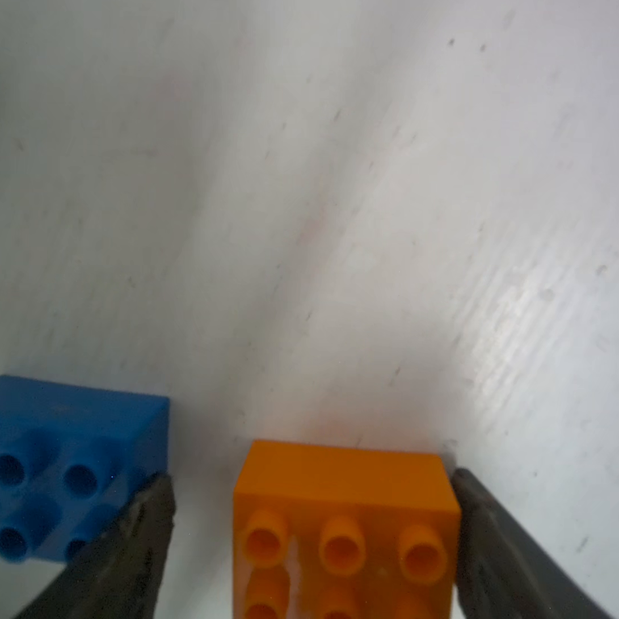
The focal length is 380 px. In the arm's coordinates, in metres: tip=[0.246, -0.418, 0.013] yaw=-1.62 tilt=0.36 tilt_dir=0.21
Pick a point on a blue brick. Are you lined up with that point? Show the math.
Blue brick: at (40, 469)
Spot straight below the gripper: (313, 489)
Offset right in the image: about -0.058 m
Offset up in the image: about 0.012 m
Image right, in the arm's axes = (cos(yaw), sin(yaw)) = (cos(-1.62), sin(-1.62)) = (-0.049, -0.999)
Image up, in the arm's axes = (-sin(yaw), cos(yaw)) = (0.999, -0.049)
Move = offset right * image right + offset up * image up = -0.058 * (-0.049, -0.999) + 0.012 * (0.999, -0.049) = (0.015, 0.057) m
New position = tip + move = (0.246, -0.418) + (0.015, 0.057) = (0.261, -0.361) m
Length of the move = sqrt(0.015^2 + 0.057^2) = 0.059 m
Lined up (within 0.02 m)? 0.059 >= 0.02, so no
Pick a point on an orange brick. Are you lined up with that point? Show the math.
Orange brick: at (344, 499)
Spot straight below the gripper: (313, 489)
Offset right in the image: about 0.008 m
Offset up in the image: about 0.008 m (measured parallel to the ground, though from here the point appears below the landing spot)
Image right, in the arm's axes = (cos(yaw), sin(yaw)) = (cos(-1.62), sin(-1.62)) = (-0.049, -0.999)
Image up, in the arm's axes = (-sin(yaw), cos(yaw)) = (0.999, -0.049)
Move = offset right * image right + offset up * image up = 0.008 * (-0.049, -0.999) + 0.008 * (0.999, -0.049) = (0.008, -0.008) m
New position = tip + move = (0.246, -0.418) + (0.008, -0.008) = (0.254, -0.426) m
Length of the move = sqrt(0.008^2 + (-0.008)^2) = 0.011 m
Lined up (within 0.02 m)? 0.011 < 0.02, so yes
